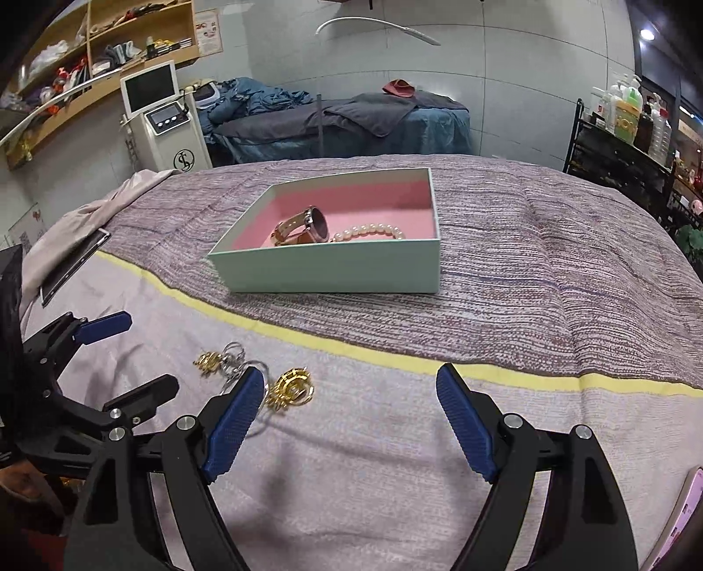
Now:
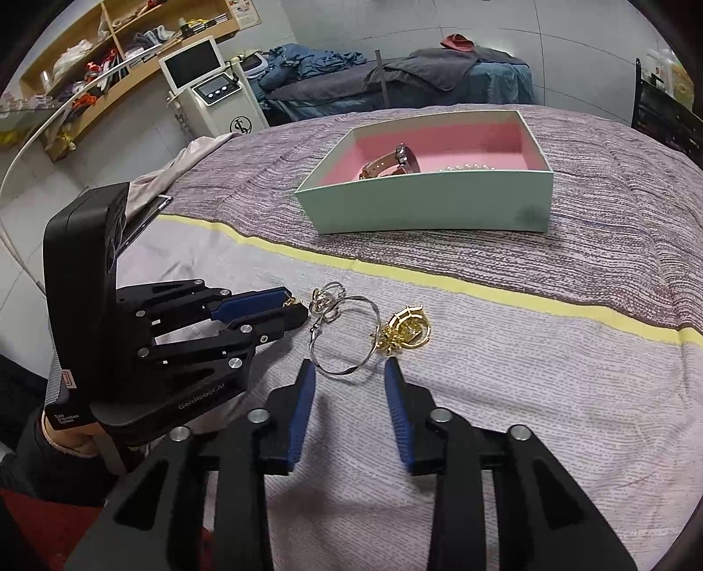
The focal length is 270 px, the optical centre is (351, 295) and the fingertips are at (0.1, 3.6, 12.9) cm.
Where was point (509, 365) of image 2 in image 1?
[382, 423]
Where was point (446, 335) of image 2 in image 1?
[326, 394]
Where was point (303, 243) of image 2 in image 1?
[216, 300]
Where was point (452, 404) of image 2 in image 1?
[329, 455]
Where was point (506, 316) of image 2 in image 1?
[384, 377]
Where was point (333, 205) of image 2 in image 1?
[241, 269]
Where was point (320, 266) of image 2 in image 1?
[227, 325]
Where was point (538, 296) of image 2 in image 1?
[418, 357]
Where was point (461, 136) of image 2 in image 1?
[373, 195]
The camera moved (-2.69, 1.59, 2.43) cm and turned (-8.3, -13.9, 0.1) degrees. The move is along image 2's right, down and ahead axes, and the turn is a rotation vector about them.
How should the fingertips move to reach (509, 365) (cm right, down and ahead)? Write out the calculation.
In image 1: (382, 423)
Lens distortion: too large to triangulate
Estimated depth ≈ 11.2 cm
Right of the camera ≈ 7.7 cm
Down from the camera ≈ 3.4 cm
From the fingertips = (right, down, depth) − fingertips = (7.7, 3.4, 11.2) − (0.1, 3.6, 12.9) = (7.6, -0.2, -1.7) cm
If I closed now, would that point be between the fingertips? no
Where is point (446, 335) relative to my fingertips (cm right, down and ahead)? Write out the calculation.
In image 1: (326, 394)
Lens distortion: too large to triangulate
Estimated depth ≈ 13.7 cm
Right of the camera ≈ 5.1 cm
Down from the camera ≈ 2.1 cm
From the fingertips = (right, down, depth) − fingertips = (5.1, 2.1, 13.7) − (0.1, 3.6, 12.9) = (5.0, -1.5, 0.8) cm
If I closed now, would that point be between the fingertips? maybe
